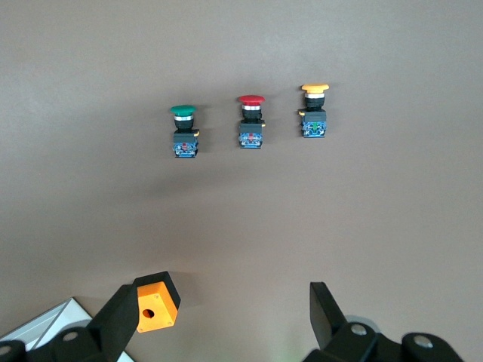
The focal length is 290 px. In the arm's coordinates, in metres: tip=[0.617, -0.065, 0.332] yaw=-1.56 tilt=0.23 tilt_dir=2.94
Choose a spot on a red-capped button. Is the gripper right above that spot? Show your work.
Red-capped button: at (247, 99)
Where the gripper would land: (244, 150)
Error right in the image ≈ 0.006 m
Error up in the image ≈ 0.083 m
Image right, in the arm's axes = (cos(yaw), sin(yaw)) = (cos(-1.56), sin(-1.56)) = (0.011, -1.000)
Image up, in the arm's axes = (-sin(yaw), cos(yaw)) = (1.000, 0.011)
Move = error right * image right + error up * image up = 0.006 * (0.011, -1.000) + 0.083 * (1.000, 0.011) = (0.083, -0.005) m
Goal = tip + move = (0.617, -0.065) + (0.083, -0.005) = (0.700, -0.070) m
Distance to move = sqrt(0.083^2 + (-0.005)^2) = 0.083 m
Lined up (within 0.02 m)? 0.083 >= 0.02, so no
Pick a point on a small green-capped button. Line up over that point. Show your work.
Small green-capped button: at (185, 109)
Where the gripper would land: (244, 150)
Error right in the image ≈ -0.086 m
Error up in the image ≈ 0.070 m
Image right, in the arm's axes = (cos(yaw), sin(yaw)) = (cos(-1.56), sin(-1.56)) = (0.011, -1.000)
Image up, in the arm's axes = (-sin(yaw), cos(yaw)) = (1.000, 0.011)
Move = error right * image right + error up * image up = -0.086 * (0.011, -1.000) + 0.070 * (1.000, 0.011) = (0.069, 0.087) m
Goal = tip + move = (0.617, -0.065) + (0.069, 0.087) = (0.686, 0.022) m
Distance to move = sqrt(0.069^2 + 0.087^2) = 0.111 m
Lined up before the move (within 0.02 m)? 0.111 >= 0.02, so no
